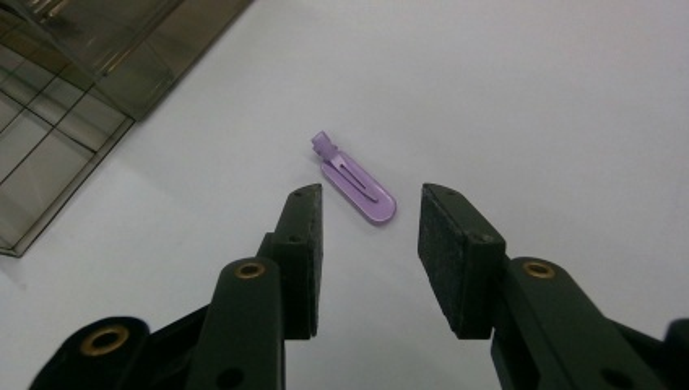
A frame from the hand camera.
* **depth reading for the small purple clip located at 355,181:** 170 mm
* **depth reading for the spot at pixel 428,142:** 178 mm
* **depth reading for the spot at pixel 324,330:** 149 mm
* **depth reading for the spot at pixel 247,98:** 204 mm
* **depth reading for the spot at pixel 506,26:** 202 mm
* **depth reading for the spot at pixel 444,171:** 171 mm
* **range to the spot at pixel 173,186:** 187 mm
